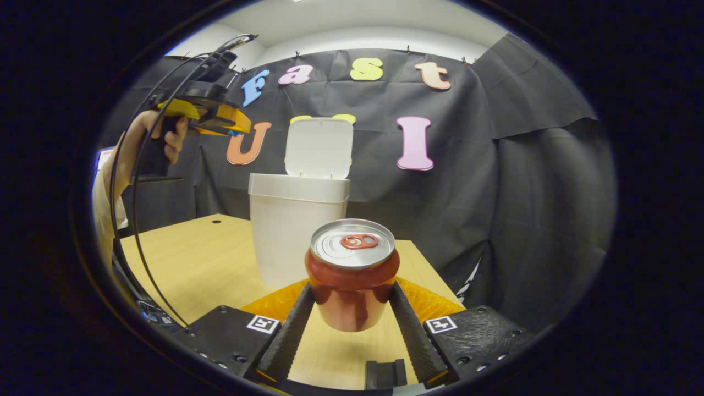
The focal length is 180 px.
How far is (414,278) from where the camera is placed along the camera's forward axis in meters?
0.457

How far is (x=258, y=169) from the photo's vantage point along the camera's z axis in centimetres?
84.2

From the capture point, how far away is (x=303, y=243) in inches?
12.77

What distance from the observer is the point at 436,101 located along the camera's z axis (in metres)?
0.681

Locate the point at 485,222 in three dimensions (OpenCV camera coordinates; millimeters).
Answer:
(651, 106, 686)

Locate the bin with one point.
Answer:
(297, 236)

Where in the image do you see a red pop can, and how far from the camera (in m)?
(352, 275), 0.091 m

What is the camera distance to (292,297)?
0.327ft

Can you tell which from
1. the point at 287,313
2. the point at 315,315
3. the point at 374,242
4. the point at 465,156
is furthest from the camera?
the point at 465,156

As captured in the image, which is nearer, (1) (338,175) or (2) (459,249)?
(1) (338,175)

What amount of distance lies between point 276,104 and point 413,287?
114.7 cm

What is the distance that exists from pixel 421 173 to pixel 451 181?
0.518ft

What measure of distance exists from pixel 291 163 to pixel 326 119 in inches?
7.01

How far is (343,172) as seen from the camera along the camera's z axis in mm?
481

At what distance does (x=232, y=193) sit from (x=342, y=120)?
831 mm

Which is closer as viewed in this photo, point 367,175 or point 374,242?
point 374,242

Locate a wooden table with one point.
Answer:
(192,264)

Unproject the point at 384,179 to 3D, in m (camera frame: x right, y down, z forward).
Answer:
(0.136, -0.126, 0.778)

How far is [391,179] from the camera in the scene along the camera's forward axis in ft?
2.529

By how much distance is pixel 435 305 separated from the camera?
84 mm
